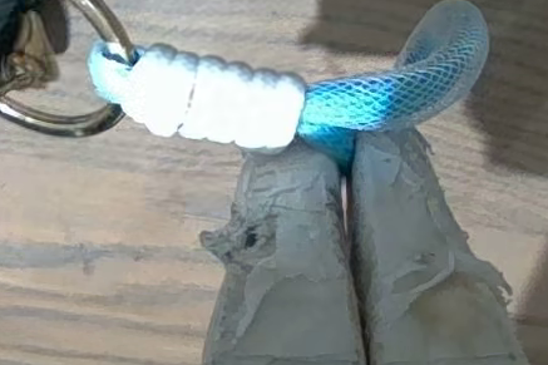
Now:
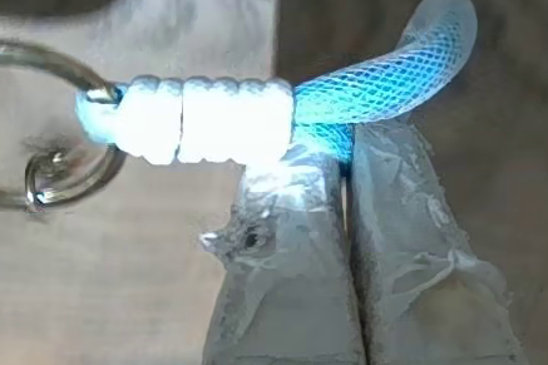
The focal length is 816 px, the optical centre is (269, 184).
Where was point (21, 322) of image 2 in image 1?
[112, 152]
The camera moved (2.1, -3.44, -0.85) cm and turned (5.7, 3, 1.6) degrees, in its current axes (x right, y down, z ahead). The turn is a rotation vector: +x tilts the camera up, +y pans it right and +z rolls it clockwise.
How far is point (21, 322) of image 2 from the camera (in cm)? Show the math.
In image 1: (112, 152)
Lens distortion: small
With the camera's turn undone = (112, 152) rotated by (-5.7, -3, -1.6) degrees = (67, 238)
Parallax in y = 238 − 322 = -84 px
Pixels from centre = 238 − 184 = 54 px
Depth = (focal length × move down − pixels from centre × move ahead) ÷ parallax = (816 × (-3.44) − 54 × (-0.85)) ÷ (-84) = (-2807.04 − (-45.9)) ÷ (-84) = -2761.14 ÷ (-84) = 32.9 cm
